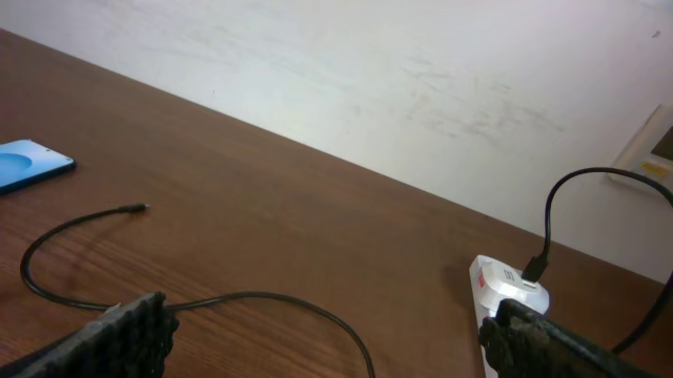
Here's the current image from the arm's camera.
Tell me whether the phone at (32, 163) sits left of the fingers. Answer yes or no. Yes.
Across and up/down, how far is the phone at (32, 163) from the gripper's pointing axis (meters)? Go 0.321 meters to the left and 0.054 meters down.
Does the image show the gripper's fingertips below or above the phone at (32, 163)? In the image, the gripper's fingertips are below the phone at (32, 163).
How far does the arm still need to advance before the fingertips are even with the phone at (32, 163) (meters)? 0.262 meters or so.
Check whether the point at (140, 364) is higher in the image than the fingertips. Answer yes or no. No.
